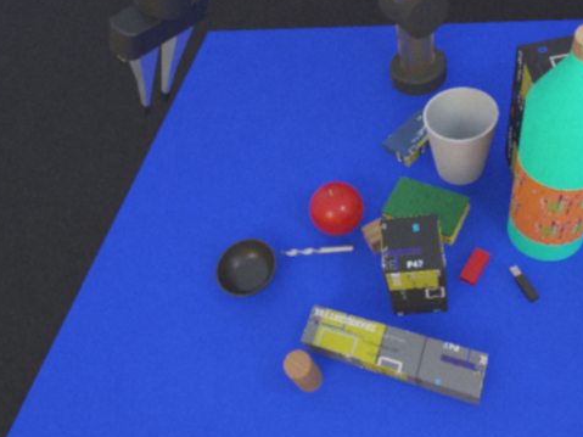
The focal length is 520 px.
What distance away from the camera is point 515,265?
636 millimetres

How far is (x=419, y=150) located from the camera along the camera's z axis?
0.754 metres

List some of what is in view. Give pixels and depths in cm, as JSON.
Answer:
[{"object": "box", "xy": [414, 264], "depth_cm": 55.4}, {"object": "plug", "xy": [525, 285], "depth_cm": 61.9}, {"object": "sponge", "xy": [427, 201], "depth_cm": 69.3}]

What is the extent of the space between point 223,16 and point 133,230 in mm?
1723

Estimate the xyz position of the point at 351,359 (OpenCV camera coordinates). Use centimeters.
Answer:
(7.0, 16.3, 61.6)

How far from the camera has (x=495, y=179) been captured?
0.714 metres

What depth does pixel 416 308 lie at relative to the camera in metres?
0.632

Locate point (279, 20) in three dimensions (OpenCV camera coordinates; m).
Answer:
(-0.050, -0.840, 2.173)

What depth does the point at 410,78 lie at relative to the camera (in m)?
0.803

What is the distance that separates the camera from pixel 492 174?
2.360 ft

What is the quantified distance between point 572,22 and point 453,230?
0.443m

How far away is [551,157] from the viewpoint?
1.582 feet

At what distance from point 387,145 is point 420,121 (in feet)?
0.209

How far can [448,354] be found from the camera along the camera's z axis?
57.7cm

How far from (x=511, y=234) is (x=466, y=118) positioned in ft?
0.548
